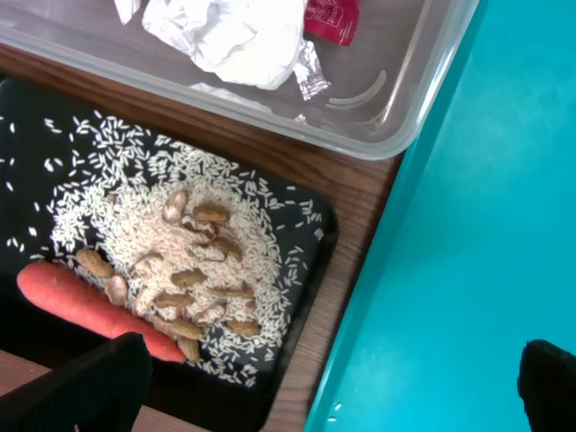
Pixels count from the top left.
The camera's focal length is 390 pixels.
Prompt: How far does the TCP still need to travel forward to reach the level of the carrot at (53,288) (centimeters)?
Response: 15.6 centimeters.

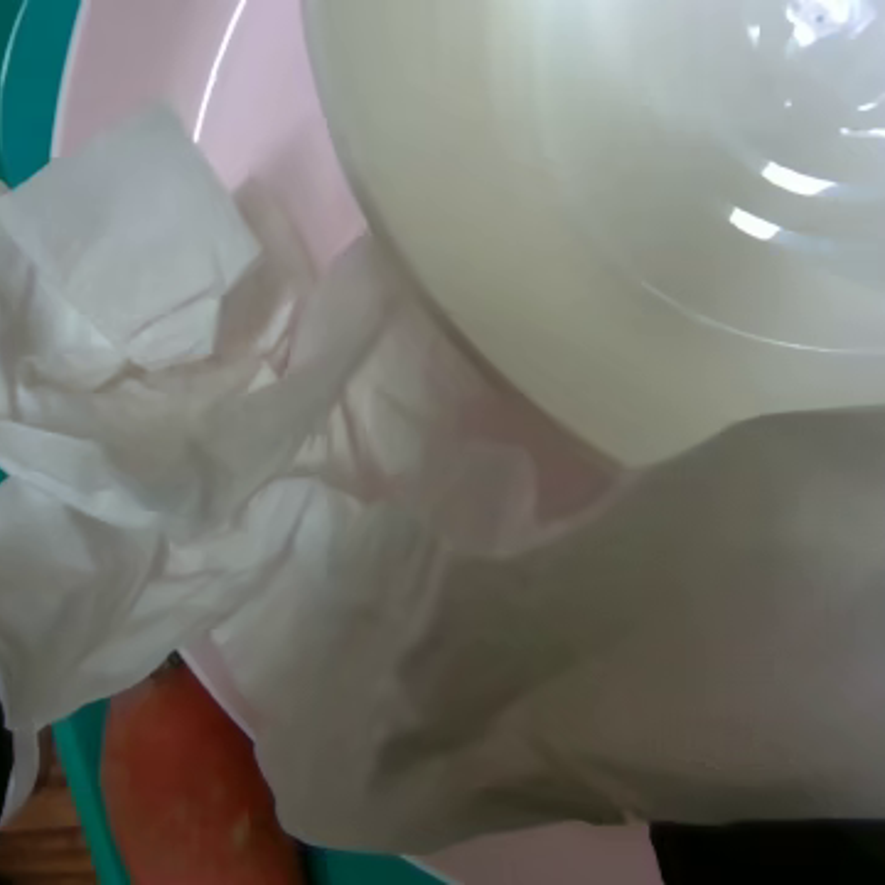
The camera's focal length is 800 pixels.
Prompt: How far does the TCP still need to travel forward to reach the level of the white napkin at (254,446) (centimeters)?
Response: 1.3 centimeters.

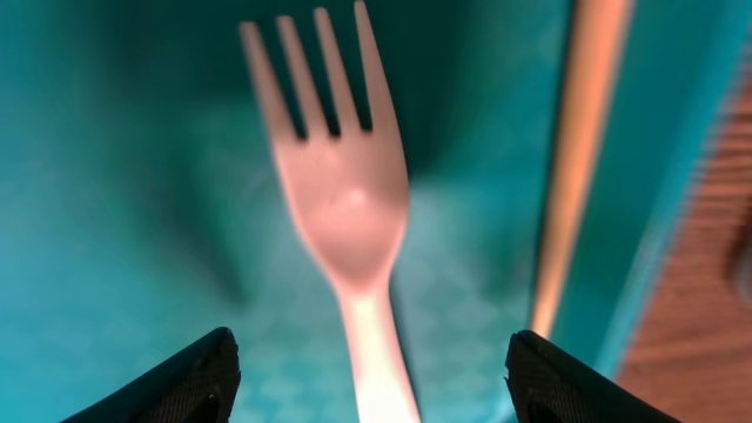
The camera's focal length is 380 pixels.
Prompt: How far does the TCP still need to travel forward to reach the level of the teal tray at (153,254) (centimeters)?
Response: 0.7 centimeters.

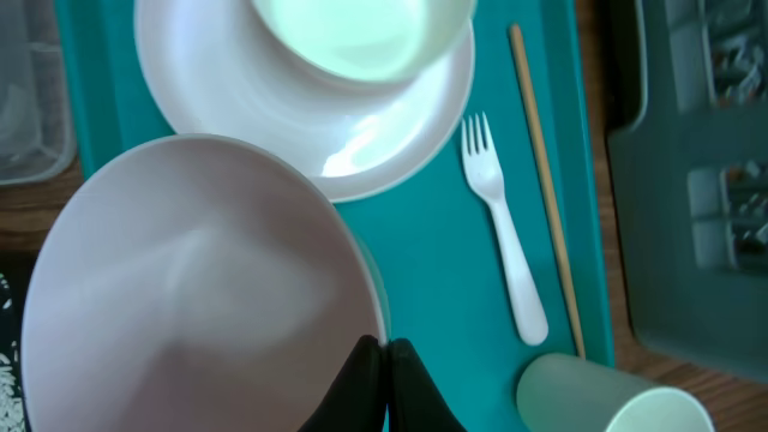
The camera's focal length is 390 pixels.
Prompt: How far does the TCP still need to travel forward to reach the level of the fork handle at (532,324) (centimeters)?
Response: 13.4 centimeters.

